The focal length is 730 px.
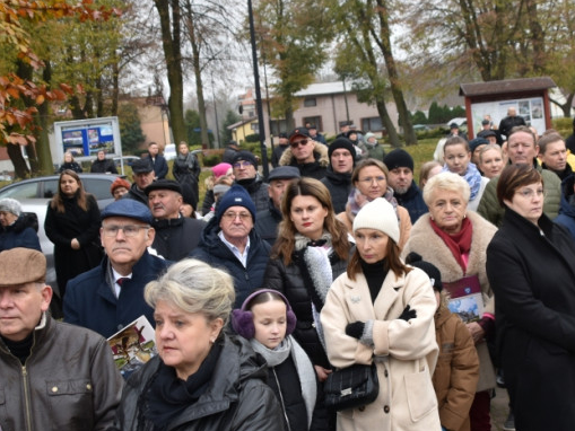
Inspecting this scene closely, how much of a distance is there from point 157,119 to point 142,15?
48272 millimetres

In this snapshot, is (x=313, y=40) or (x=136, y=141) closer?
(x=313, y=40)

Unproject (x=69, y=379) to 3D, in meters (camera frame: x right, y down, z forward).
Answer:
(-0.90, 0.68, 3.12)

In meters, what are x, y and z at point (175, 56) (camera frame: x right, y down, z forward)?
(-3.96, -5.68, 26.25)

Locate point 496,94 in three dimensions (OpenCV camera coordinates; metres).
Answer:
(5.02, -2.92, 17.10)

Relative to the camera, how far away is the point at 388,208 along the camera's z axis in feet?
12.3

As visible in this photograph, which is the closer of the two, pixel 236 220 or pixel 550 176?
pixel 236 220

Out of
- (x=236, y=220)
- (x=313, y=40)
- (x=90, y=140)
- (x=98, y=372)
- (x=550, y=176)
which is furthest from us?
(x=313, y=40)

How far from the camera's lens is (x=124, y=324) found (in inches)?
164

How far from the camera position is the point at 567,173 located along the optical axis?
7.02 m

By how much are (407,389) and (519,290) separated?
90 cm

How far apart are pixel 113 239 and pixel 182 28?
938 inches

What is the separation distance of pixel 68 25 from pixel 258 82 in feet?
17.9

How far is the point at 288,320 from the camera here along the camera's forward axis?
3636 mm

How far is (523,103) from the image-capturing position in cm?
1709

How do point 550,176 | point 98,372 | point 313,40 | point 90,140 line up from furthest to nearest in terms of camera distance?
point 313,40
point 90,140
point 550,176
point 98,372

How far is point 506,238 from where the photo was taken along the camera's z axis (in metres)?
4.18

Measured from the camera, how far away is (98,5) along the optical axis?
665 cm

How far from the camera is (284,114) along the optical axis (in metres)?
46.4

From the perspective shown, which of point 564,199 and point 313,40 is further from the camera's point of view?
point 313,40

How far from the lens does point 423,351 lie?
3.70 metres

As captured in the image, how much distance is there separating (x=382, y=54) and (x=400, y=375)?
102ft

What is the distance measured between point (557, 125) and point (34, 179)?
1086 inches
